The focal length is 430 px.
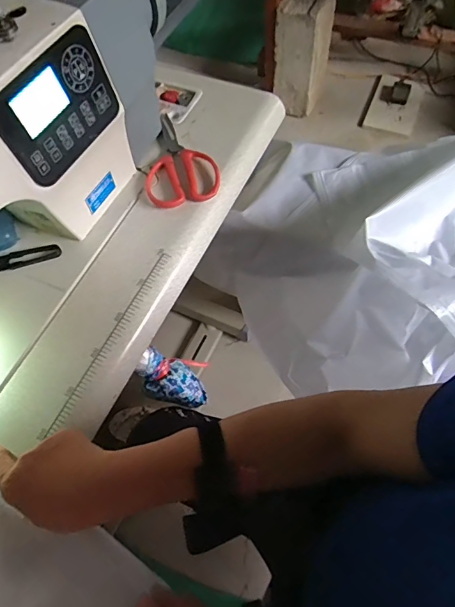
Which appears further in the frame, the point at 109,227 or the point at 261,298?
the point at 261,298

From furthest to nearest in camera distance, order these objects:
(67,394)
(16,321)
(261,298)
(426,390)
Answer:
(261,298) > (16,321) > (67,394) > (426,390)

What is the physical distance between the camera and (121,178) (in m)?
0.60

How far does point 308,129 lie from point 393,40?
48.3 cm

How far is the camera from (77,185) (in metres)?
0.53

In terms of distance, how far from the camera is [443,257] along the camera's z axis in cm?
75.3

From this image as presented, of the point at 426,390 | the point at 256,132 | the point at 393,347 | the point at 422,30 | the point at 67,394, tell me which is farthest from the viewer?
the point at 422,30

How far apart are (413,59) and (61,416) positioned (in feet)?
6.23

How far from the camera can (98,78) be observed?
478 millimetres

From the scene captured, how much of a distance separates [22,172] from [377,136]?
1.53 meters

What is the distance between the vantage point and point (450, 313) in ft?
1.98

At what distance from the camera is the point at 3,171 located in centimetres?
42.1

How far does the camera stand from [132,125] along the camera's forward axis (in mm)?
629

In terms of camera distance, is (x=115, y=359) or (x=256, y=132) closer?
(x=115, y=359)

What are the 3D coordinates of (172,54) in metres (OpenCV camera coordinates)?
(-0.245, -1.105, 1.904)

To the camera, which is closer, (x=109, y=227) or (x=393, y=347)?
(x=109, y=227)

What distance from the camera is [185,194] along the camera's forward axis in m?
0.60

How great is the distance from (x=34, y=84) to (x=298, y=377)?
663 mm

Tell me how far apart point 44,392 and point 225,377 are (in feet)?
2.83

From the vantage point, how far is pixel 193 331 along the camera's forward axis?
131.5cm

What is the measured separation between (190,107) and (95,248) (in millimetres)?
292

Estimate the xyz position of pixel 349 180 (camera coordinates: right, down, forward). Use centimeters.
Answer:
(24.7, -24.8, 86.5)

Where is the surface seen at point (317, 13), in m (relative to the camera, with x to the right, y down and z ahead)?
(0.289, -0.931, 1.378)
